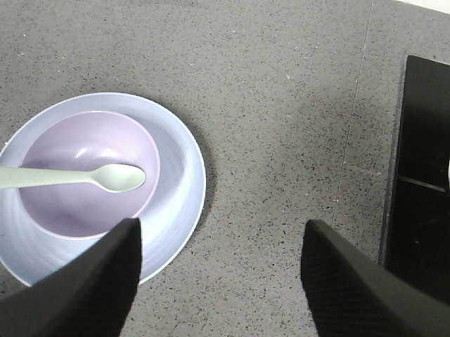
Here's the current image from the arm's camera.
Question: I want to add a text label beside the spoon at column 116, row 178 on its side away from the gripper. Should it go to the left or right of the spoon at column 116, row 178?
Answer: left

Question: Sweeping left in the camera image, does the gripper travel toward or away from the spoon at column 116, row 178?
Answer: toward

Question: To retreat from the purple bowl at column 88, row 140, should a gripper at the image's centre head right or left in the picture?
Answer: right

